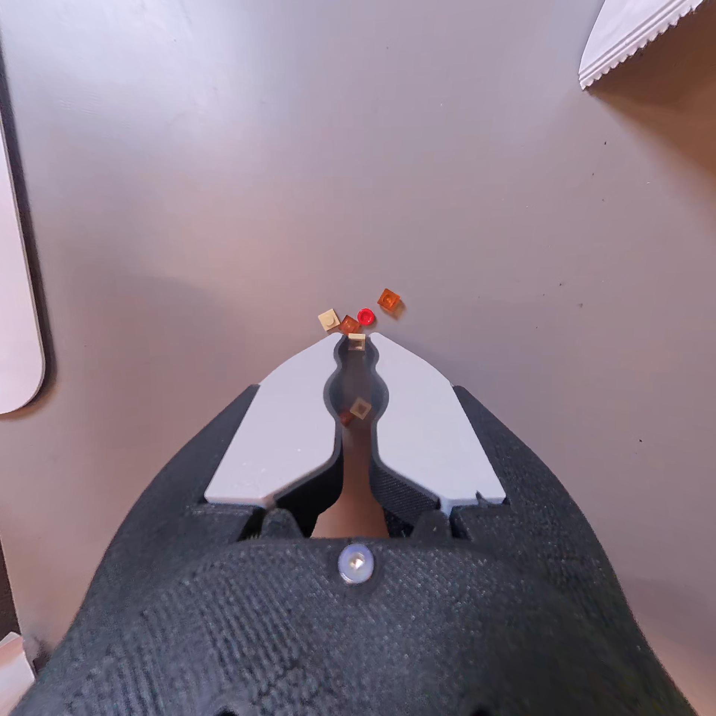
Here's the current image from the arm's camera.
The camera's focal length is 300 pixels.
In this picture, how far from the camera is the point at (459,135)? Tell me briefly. Somewhere near 0.130 metres.
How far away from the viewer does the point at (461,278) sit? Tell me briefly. The depth is 0.142 metres.
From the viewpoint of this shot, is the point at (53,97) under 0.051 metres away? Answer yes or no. No
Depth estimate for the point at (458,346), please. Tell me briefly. 0.148 metres or so.
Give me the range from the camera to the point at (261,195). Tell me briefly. Somewhere near 0.134 metres.
